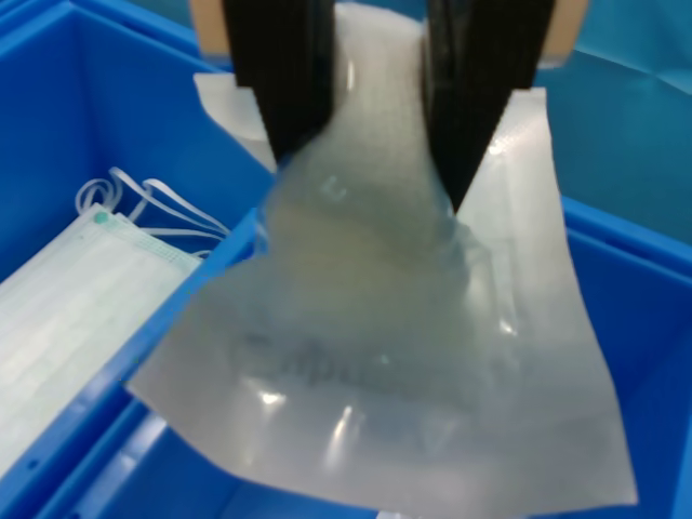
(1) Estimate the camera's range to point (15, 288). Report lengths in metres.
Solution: That's 0.319m.
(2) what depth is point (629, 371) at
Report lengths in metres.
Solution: Maybe 0.269m.
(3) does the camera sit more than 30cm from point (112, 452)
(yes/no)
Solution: no
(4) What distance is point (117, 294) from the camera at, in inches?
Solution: The camera is 12.8in from point (117, 294).
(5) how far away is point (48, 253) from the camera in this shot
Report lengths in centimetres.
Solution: 33.5cm or so.
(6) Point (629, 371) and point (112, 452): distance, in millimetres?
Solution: It comes to 197mm.
